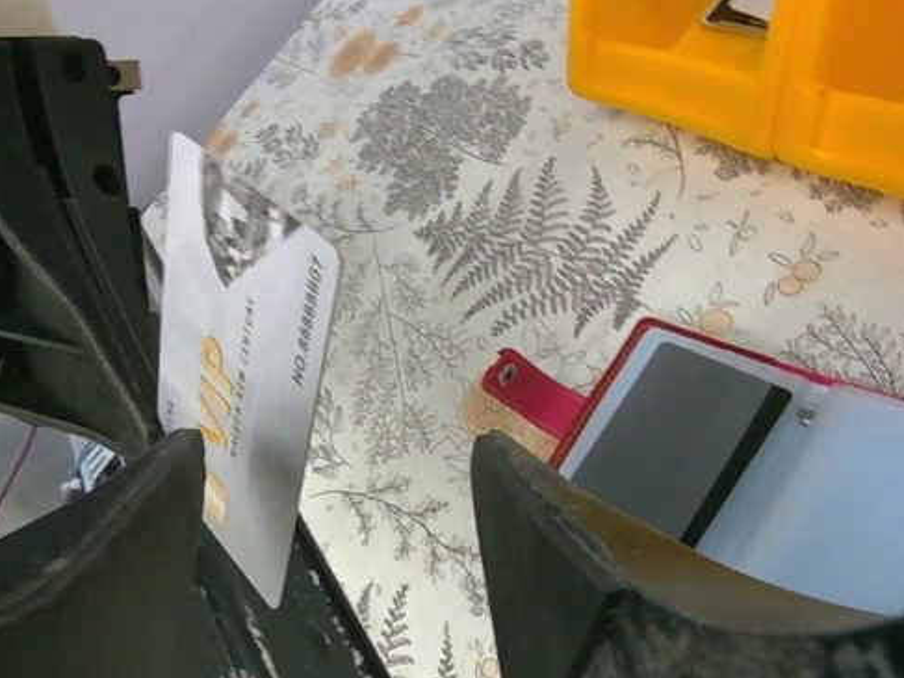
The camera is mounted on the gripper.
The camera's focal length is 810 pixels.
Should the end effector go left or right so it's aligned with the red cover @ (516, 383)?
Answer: right
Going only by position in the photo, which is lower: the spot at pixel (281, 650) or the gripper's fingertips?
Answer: the spot at pixel (281, 650)
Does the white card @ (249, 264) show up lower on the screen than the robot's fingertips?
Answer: no
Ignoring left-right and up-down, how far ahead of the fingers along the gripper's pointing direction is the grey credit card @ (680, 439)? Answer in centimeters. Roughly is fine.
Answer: 8 centimeters
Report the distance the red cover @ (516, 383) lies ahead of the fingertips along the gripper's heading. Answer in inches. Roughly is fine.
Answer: 5 inches
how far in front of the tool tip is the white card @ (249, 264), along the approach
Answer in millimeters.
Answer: 26 millimeters
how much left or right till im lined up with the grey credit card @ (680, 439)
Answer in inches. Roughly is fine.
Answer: right by 5 inches
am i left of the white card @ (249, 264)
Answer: no
